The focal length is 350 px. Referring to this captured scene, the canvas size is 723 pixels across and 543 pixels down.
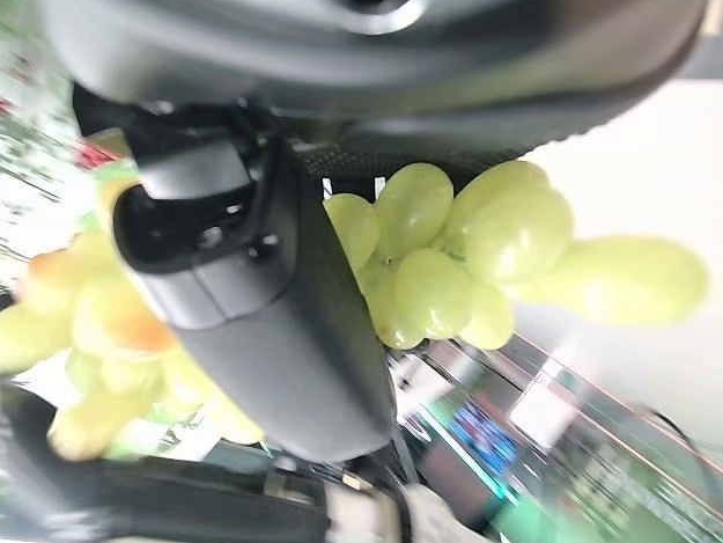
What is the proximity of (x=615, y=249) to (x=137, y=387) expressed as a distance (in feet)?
0.385

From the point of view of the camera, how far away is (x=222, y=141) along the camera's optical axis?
0.049 meters

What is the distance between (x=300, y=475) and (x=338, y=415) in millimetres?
141

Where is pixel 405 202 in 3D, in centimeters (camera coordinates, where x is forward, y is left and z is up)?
(10.1, -1.2, 2.0)

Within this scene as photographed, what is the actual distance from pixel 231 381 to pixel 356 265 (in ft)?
0.174

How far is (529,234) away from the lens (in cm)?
7.9

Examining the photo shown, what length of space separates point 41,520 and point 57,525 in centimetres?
1.1

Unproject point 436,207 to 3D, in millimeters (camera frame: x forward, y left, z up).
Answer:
(99, -21, 18)

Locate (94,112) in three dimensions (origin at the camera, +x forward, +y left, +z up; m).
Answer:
(0.048, 0.037, 0.022)

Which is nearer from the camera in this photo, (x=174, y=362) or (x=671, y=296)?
(x=671, y=296)

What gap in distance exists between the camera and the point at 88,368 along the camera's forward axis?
0.295 ft

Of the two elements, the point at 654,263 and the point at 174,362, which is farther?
the point at 174,362

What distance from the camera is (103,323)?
9.0 centimetres

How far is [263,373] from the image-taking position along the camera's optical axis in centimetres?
6.2

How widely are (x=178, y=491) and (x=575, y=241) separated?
0.529 ft

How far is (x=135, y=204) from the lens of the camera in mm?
53

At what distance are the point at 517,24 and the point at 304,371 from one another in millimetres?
59

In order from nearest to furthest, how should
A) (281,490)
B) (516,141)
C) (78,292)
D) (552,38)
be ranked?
(552,38), (516,141), (78,292), (281,490)

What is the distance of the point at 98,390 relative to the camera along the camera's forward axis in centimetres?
9.0

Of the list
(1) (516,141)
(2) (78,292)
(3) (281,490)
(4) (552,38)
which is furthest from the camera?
(3) (281,490)

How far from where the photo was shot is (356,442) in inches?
3.22

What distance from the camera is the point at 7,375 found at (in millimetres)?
114

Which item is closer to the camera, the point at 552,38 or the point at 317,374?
the point at 552,38
